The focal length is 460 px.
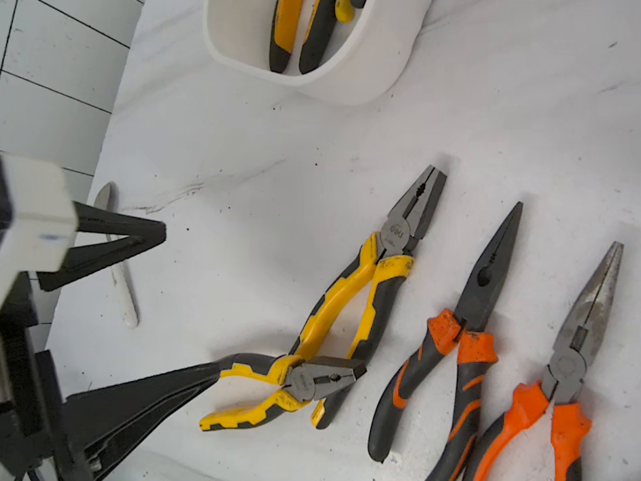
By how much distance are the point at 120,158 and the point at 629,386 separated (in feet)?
1.77

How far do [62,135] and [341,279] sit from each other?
481mm

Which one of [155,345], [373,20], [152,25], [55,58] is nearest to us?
[373,20]

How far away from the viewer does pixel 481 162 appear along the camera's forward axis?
0.27 meters

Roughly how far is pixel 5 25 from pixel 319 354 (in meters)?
0.50

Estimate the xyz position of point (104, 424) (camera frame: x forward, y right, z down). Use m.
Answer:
(0.197, -0.090, 0.073)

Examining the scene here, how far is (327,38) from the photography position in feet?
1.18

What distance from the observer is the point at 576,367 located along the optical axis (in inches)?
8.01

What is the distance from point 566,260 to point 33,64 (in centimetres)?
60.7

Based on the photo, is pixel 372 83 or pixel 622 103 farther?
pixel 372 83

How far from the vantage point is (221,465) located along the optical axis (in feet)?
1.22

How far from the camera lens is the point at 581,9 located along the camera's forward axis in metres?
0.24

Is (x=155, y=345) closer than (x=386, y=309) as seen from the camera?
No

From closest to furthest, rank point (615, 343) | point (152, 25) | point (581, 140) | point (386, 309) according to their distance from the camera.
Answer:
point (615, 343)
point (581, 140)
point (386, 309)
point (152, 25)

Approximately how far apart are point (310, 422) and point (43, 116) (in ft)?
1.63

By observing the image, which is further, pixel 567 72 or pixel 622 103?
pixel 567 72

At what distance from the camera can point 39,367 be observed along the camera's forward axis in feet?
0.66

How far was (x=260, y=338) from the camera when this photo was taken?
36.6cm

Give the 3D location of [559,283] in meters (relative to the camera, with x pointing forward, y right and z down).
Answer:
(0.229, 0.127, 0.021)

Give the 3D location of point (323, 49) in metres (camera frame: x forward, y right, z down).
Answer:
(0.360, 0.005, -0.134)

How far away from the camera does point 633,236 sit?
210 mm

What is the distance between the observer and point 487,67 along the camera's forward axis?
276mm

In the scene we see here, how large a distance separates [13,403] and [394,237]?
202 millimetres
